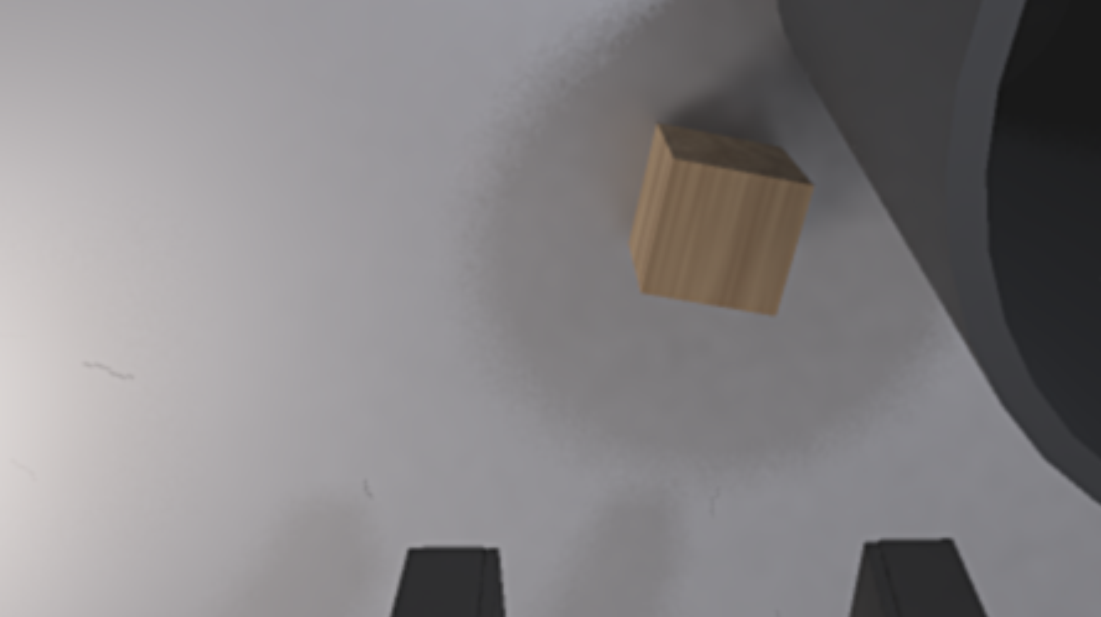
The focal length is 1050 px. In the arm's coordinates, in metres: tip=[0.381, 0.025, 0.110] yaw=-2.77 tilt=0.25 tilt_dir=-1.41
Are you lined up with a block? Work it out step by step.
Block: pixel (717, 219)
Where the gripper would land: (630, 346)
Gap right in the picture ≈ 0.012 m
Gap up in the picture ≈ 0.034 m
Picture right, in the arm's axes = (cos(yaw), sin(yaw)) = (cos(-2.77), sin(-2.77)) = (-0.932, -0.363)
Picture up, in the arm's axes = (-sin(yaw), cos(yaw)) = (0.363, -0.932)
Move = gap right · picture right + gap up · picture up = 0.012 · (-0.932, -0.363) + 0.034 · (0.363, -0.932) = (0.001, -0.036) m
Goal = tip + move = (0.381, 0.025) + (0.001, -0.036) = (0.382, -0.011) m
Length of the move = √(0.001² + (-0.036)²) = 0.036 m
Lined up (within 0.02 m)? 0.036 ≥ 0.02, so no
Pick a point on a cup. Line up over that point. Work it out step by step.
Cup: pixel (1074, 110)
Where the gripper would land: (630, 346)
Gap right in the picture ≈ 0.069 m
Gap up in the picture ≈ 0.051 m
Picture right, in the arm's axes = (cos(yaw), sin(yaw)) = (cos(-2.77), sin(-2.77)) = (-0.932, -0.363)
Picture up, in the arm's axes = (-sin(yaw), cos(yaw)) = (0.363, -0.932)
Move = gap right · picture right + gap up · picture up = 0.069 · (-0.932, -0.363) + 0.051 · (0.363, -0.932) = (-0.046, -0.073) m
Goal = tip + move = (0.381, 0.025) + (-0.046, -0.073) = (0.335, -0.048) m
Length of the move = √((-0.046)² + (-0.073)²) = 0.086 m
Lined up to begin with (within 0.02 m)? 0.086 ≥ 0.02, so no
